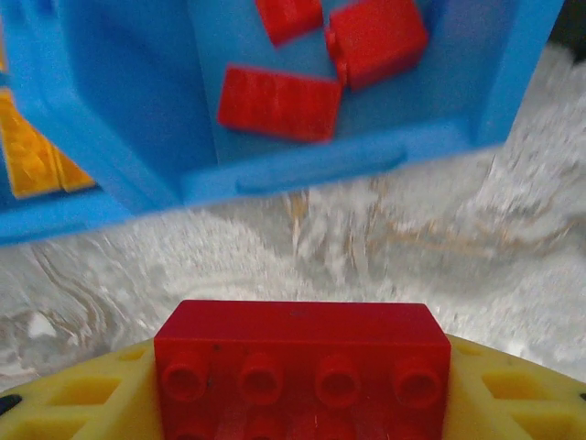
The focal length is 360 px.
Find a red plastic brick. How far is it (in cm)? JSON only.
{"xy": [249, 370], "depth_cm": 7.0}
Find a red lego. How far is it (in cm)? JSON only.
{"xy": [261, 101], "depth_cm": 19.2}
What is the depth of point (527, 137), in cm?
19.0
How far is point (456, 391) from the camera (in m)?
0.071
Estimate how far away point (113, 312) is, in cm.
23.6
